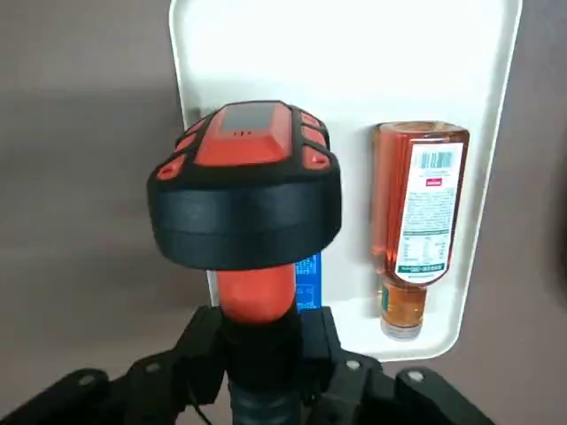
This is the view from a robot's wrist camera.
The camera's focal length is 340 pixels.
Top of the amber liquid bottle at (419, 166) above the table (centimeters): 6.1
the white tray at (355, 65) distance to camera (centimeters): 27.6
